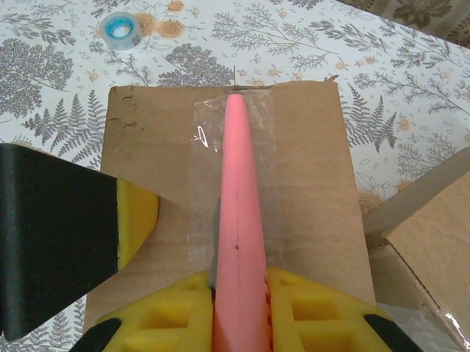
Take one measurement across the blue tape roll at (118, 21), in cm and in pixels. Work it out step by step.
Real size ~ 5.3 cm
Edges: (100, 31), (141, 31)
Apparent size = 141 - 100 = 41 px
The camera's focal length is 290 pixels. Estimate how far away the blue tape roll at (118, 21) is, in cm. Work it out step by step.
Distance from the camera = focal length * real size / apparent size = 290 * 5.3 / 41 = 37.5 cm
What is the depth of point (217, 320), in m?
0.066
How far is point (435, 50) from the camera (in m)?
0.380
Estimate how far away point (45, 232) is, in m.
0.088
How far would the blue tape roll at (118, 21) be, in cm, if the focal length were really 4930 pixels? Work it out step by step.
Distance from the camera = focal length * real size / apparent size = 4930 * 5.3 / 41 = 637.3 cm
